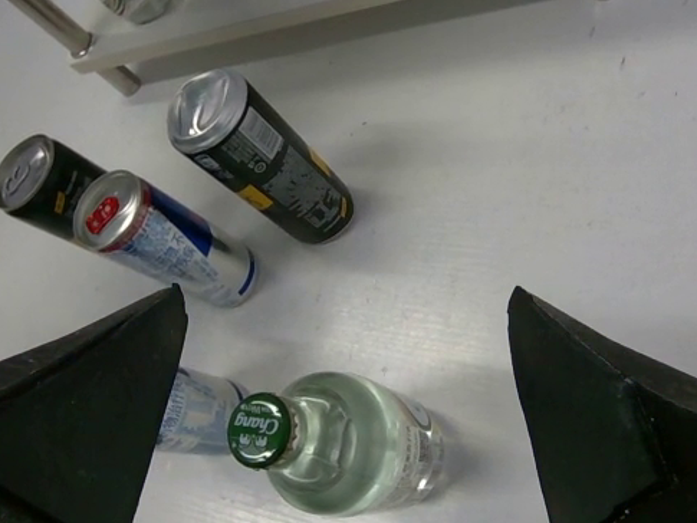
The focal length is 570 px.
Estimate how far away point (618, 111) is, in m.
0.377
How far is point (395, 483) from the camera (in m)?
0.249
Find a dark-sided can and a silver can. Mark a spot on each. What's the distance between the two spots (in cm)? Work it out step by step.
Dark-sided can: at (40, 181), depth ≈ 34.8 cm
Silver can: at (203, 400), depth ≈ 35.0 cm
Gap across the image ≈ 16.9 cm
Depth gap = 35.0 − 34.8 = 0.2 cm
Distance = √(gap across the image² + depth gap²) = √(16.9² + 0.2²) = 16.9 cm
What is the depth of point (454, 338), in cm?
36.2
